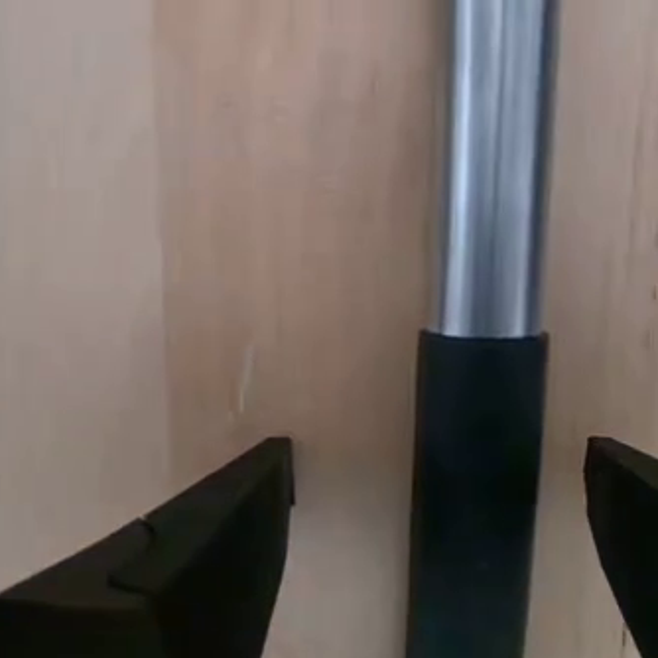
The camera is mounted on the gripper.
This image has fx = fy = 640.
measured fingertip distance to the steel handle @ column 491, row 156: 5.2 centimeters
